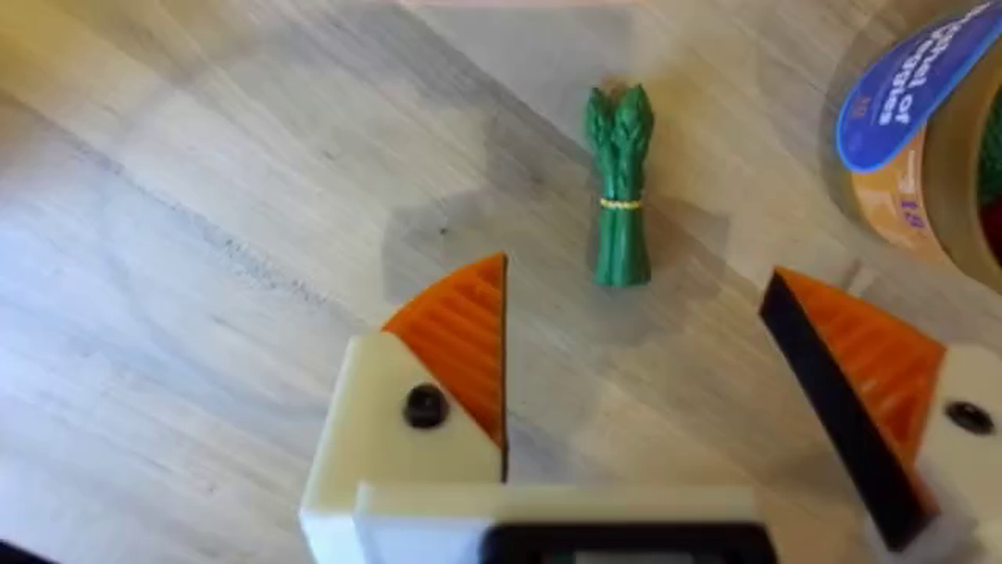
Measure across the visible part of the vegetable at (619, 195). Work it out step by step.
True size: about 10.2 cm
Edges: (619, 90), (619, 287)
Apparent size = 287 - 90 = 197 px
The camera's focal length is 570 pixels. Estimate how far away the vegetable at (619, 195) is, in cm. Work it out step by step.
Depth = focal length * true size / apparent size = 570 * 10.2 / 197 = 29.5 cm
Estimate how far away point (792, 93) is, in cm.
30.3
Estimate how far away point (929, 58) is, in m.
0.247
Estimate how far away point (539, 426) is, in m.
0.326
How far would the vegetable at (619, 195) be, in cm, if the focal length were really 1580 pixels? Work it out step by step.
Depth = focal length * true size / apparent size = 1580 * 10.2 / 197 = 81.8 cm
